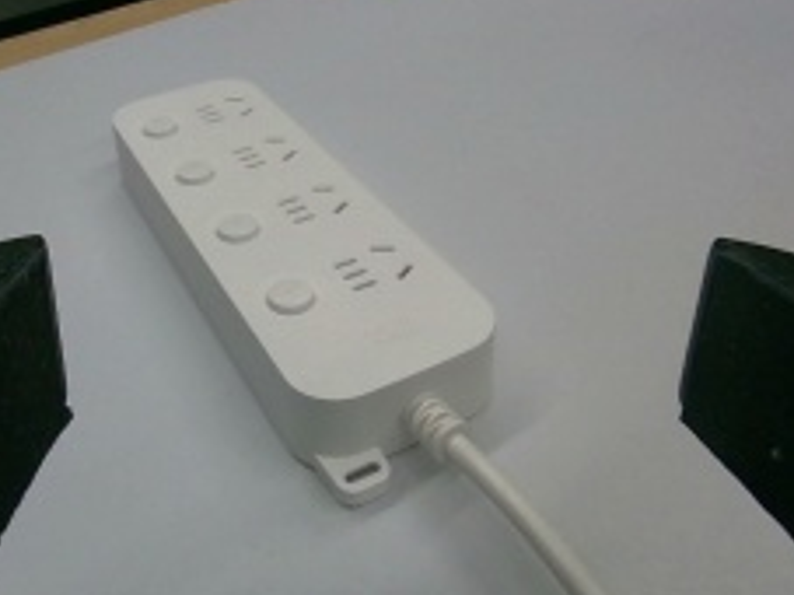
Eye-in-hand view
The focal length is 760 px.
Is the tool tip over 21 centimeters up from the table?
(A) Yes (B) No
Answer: (B) No
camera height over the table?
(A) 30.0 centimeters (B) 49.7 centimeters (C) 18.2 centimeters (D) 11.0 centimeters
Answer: (C) 18.2 centimeters
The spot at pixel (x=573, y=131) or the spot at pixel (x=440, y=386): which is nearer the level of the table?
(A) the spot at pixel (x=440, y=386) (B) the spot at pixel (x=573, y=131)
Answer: (B) the spot at pixel (x=573, y=131)
